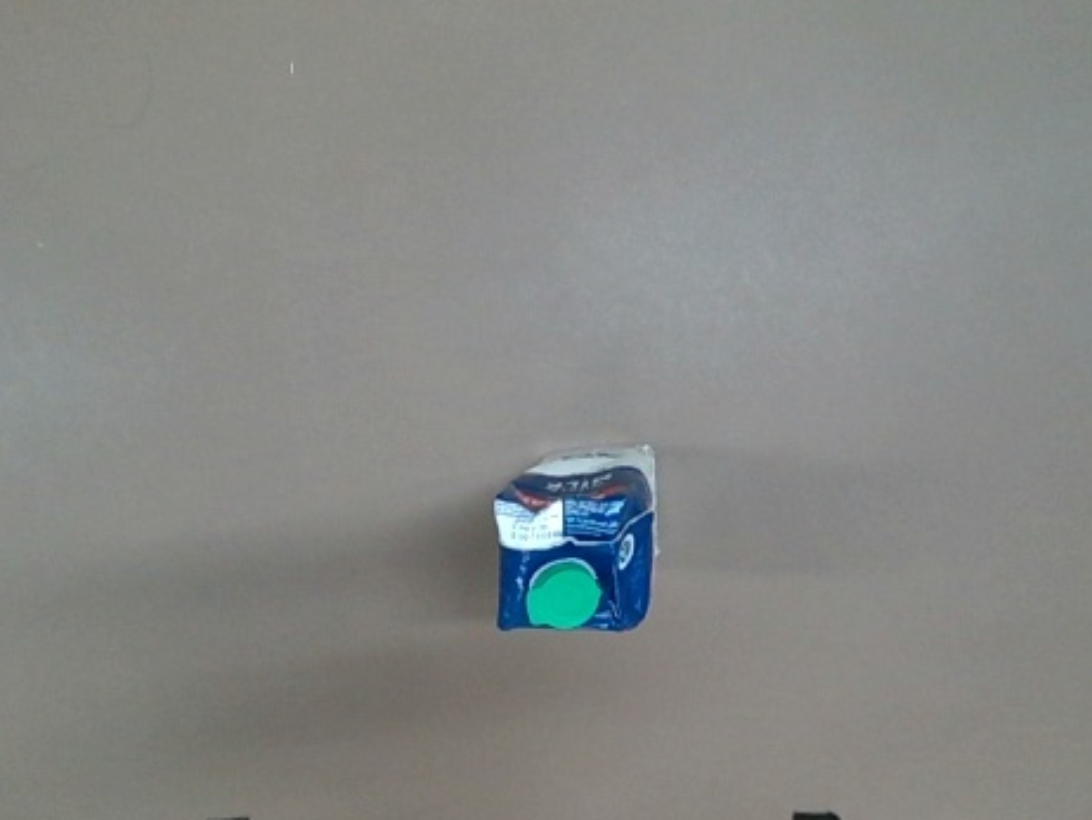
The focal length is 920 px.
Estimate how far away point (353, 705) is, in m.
0.647
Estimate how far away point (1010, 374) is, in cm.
60.9
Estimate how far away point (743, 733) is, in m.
0.647
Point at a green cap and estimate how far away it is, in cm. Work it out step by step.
Location: (563, 594)
Opposite edges: (528, 593), (599, 593)
Apparent size = 599 - 528 = 71 px
True size ~ 3.3 cm
Depth = focal length * true size / apparent size = 920 * 3.3 / 71 = 42.8 cm
